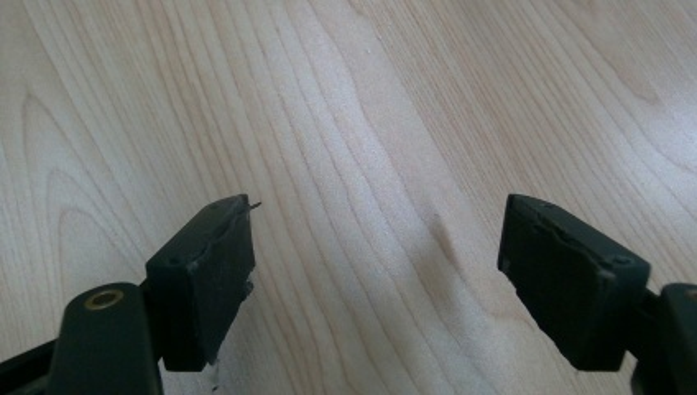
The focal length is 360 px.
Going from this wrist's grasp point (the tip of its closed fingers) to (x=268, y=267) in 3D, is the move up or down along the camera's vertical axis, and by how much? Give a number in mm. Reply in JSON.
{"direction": "down", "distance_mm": 18}

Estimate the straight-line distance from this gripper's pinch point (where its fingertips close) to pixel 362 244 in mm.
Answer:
21

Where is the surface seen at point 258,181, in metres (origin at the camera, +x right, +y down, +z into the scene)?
(-0.033, -0.006, 0.131)

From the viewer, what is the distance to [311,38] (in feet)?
0.471

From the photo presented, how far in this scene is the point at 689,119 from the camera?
0.150 m

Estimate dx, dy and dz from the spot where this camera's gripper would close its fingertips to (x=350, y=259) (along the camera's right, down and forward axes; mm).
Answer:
(-8, 16, 16)

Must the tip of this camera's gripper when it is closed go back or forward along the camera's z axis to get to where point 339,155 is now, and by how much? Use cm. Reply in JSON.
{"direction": "forward", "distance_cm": 2.3}

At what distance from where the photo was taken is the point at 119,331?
0.056m

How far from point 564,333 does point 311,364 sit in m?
0.079

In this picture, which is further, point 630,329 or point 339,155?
point 339,155

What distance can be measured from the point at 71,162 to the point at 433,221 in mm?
133

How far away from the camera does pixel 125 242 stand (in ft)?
0.406

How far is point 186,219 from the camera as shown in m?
0.127

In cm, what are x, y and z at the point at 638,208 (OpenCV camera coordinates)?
(11.5, 0.4, 14.1)

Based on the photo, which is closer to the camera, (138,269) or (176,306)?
(176,306)

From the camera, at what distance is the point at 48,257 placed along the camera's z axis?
0.121 meters

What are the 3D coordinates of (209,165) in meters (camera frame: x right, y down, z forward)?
(-0.051, -0.012, 0.131)

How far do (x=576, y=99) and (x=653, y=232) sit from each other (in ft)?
0.199

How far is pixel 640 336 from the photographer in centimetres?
6.4

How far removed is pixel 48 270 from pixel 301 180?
0.091 m

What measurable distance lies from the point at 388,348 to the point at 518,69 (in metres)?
0.122

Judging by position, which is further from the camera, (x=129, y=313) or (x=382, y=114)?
(x=382, y=114)

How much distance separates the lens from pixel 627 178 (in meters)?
0.143

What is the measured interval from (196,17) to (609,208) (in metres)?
0.180

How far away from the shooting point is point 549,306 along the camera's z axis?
78 millimetres
